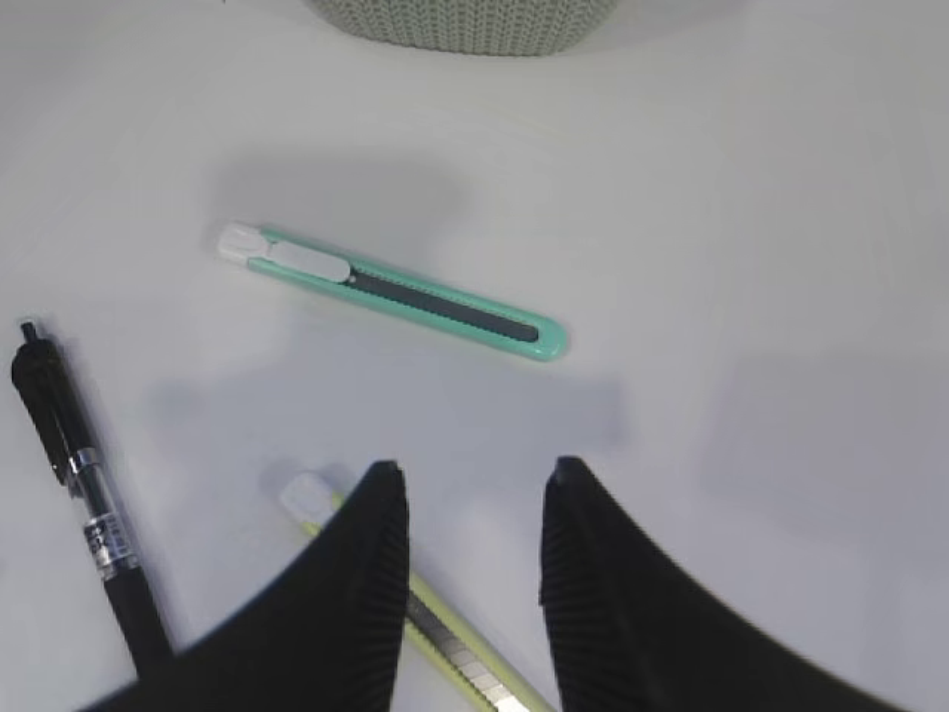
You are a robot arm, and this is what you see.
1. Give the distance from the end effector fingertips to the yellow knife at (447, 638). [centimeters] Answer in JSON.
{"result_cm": 13.0}
